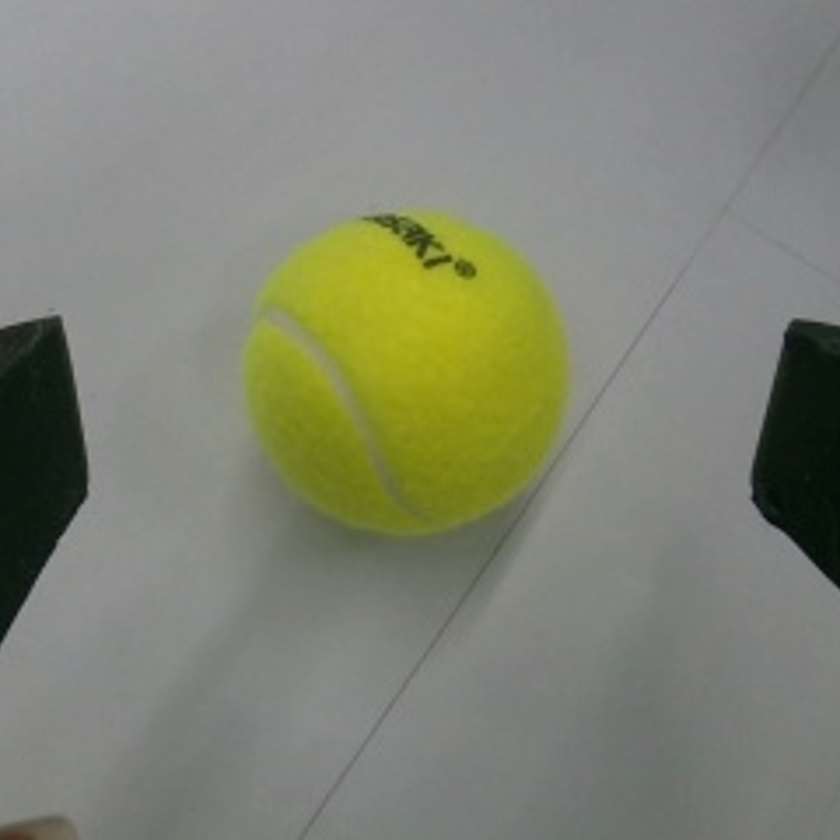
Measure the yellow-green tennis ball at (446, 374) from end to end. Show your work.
True span ≈ 6.1 cm
Endpoints: (246, 374), (568, 374)
Span in pixels = 568 − 246 = 322 px
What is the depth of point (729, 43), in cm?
25.5
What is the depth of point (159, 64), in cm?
22.6
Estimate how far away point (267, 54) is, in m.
0.232
